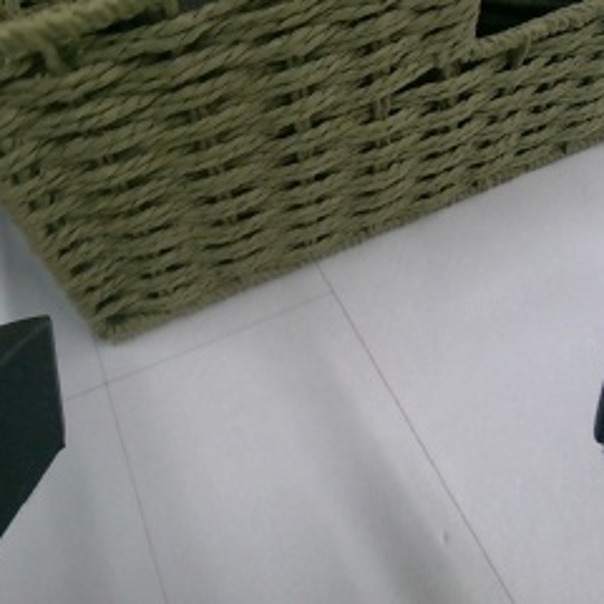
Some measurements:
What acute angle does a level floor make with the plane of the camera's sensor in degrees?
About 31 degrees.

